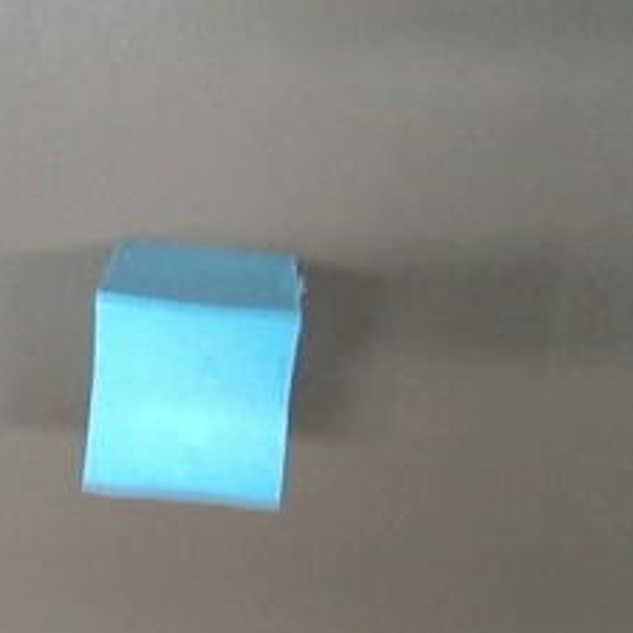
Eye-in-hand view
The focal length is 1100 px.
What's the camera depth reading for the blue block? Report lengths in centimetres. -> 31.5 cm from the camera.
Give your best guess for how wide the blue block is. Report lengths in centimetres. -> It measures about 5.8 cm.
